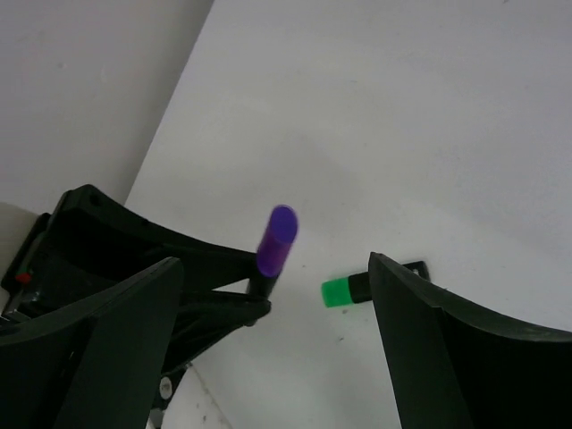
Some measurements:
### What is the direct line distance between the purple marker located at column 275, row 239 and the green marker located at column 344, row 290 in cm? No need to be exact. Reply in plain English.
~19 cm

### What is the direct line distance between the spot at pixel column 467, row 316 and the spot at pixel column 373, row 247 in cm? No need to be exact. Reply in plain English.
~27 cm

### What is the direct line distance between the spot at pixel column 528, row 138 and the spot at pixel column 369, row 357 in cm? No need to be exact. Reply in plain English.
~23 cm

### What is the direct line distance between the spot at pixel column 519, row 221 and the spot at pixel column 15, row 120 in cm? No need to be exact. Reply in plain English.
~72 cm

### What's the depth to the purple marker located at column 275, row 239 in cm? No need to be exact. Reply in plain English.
I'd estimate 17 cm.

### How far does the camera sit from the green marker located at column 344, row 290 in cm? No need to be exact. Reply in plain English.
Roughly 34 cm.

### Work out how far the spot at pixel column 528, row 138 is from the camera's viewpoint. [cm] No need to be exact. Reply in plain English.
Somewhere near 28 cm.

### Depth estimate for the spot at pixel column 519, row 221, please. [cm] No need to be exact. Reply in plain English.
Maybe 27 cm.

